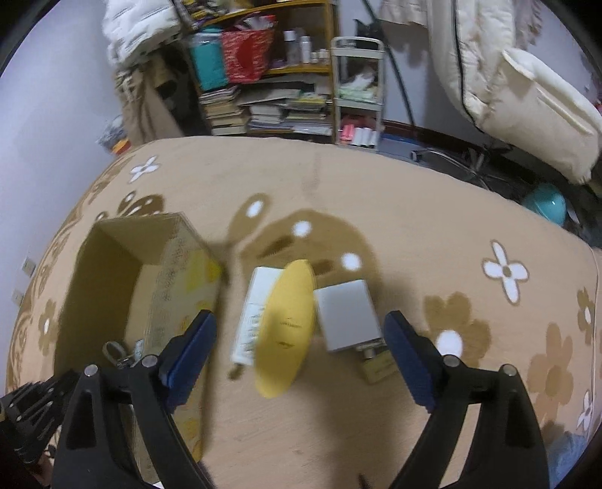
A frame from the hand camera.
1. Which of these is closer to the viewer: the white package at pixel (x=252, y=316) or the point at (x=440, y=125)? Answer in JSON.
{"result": "white package at pixel (x=252, y=316)"}
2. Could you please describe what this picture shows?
A two-fingered gripper is held above a beige flower-patterned cloth with an open cardboard box, a yellow oval object and small white boxes on it, with cluttered shelves and a cream jacket in the background.
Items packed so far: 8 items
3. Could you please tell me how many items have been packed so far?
8 items
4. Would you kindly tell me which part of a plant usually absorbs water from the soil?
The roots
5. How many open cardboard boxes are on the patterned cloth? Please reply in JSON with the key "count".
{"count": 1}
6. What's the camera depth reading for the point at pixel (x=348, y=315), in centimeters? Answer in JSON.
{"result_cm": 20.7}
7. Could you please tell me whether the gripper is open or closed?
The gripper is open.
